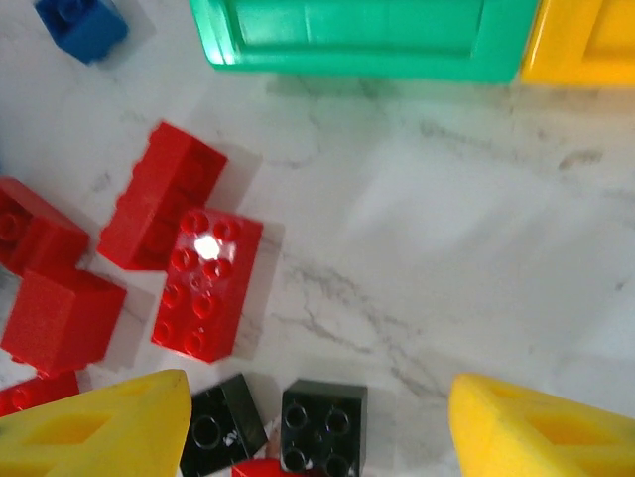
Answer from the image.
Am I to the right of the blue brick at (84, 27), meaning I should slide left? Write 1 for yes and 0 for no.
1
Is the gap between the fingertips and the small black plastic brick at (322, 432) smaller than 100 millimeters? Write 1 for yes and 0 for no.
1
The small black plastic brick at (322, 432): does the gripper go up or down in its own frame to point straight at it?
Down.
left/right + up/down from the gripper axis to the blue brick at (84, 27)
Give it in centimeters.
Left 11.7 centimeters / up 8.8 centimeters.
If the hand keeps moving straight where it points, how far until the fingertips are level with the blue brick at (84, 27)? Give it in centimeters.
14.7 centimeters.
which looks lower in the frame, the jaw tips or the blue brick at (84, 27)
The jaw tips.
